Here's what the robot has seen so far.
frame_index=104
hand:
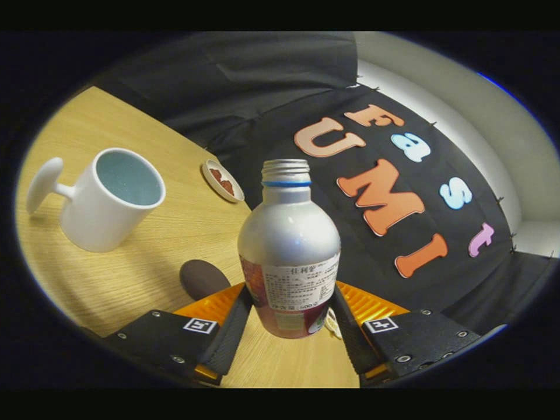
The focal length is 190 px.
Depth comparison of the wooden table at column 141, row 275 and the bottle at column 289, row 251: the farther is the wooden table.
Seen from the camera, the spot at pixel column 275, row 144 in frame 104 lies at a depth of 95.7 centimeters.
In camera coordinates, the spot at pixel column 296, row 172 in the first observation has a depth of 10.2 centimeters.
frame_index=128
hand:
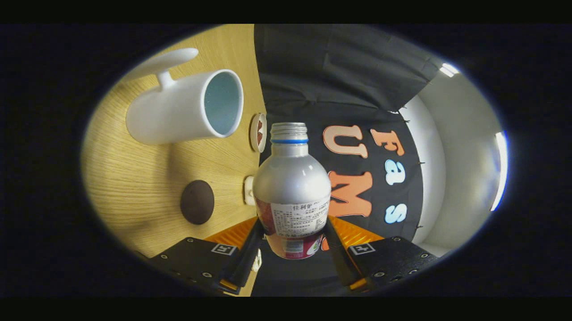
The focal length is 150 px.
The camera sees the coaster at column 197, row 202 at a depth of 21.6 centimeters.
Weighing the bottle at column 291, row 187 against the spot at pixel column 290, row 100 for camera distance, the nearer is the bottle at column 291, row 187.
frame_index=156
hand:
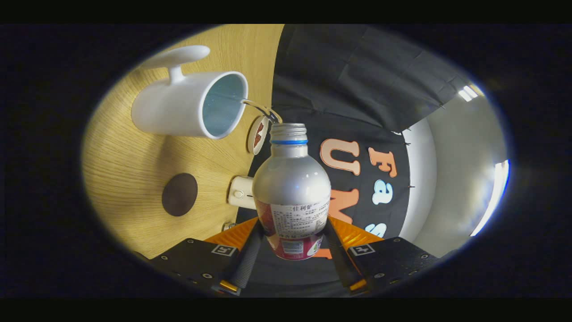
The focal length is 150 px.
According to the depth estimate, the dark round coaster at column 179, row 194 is 19.8 centimeters from the camera.
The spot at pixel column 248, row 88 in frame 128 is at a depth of 43.3 centimeters.
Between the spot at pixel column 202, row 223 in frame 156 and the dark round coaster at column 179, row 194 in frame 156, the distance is 16.7 centimeters.
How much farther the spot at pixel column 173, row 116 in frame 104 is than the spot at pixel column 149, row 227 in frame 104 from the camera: 48.2 centimeters.
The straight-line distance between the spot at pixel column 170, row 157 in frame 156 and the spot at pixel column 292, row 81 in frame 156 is 86.8 centimeters.
